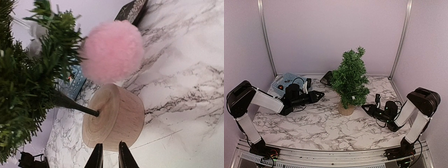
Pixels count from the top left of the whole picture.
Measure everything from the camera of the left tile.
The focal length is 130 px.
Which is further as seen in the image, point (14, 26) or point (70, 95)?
point (14, 26)

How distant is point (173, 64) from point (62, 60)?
153 mm

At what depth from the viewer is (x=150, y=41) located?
0.814 ft

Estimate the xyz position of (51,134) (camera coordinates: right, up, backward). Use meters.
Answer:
(-0.361, -0.305, -0.661)

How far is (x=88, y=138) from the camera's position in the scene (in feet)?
0.60

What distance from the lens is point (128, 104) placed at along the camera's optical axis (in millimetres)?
168

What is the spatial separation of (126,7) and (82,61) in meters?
0.45

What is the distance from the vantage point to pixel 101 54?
9.3 cm

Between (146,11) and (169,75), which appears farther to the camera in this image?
(146,11)

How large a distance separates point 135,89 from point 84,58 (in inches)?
5.69

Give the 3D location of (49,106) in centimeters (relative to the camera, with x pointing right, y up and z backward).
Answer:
(-6.7, -2.4, -12.4)

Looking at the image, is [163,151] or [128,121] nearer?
[163,151]

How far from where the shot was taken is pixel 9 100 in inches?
3.09

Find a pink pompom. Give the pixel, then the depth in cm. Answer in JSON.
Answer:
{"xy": [112, 52], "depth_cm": 9.2}

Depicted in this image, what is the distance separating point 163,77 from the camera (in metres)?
0.18

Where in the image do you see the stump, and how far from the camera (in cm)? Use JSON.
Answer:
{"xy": [114, 122], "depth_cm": 15.0}

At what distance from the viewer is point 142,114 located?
0.18 metres

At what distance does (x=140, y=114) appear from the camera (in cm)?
17.5

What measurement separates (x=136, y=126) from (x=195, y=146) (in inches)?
3.33
